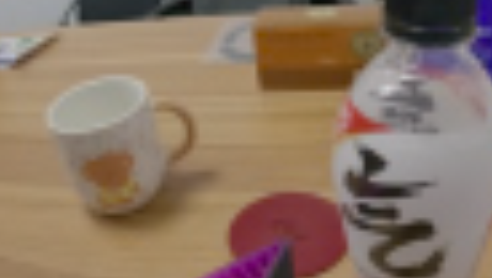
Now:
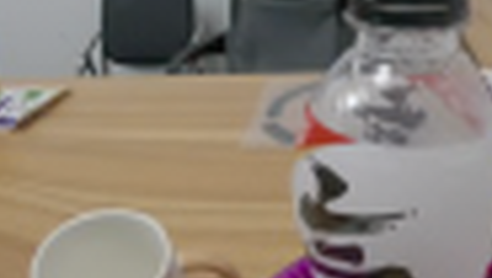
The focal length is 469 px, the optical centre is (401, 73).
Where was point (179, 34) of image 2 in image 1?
out of view
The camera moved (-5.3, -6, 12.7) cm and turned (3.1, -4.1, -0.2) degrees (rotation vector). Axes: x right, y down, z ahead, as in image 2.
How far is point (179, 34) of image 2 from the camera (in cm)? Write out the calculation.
Match in image 1: out of view, so can't triangulate
Estimated depth ≈ 142.5 cm
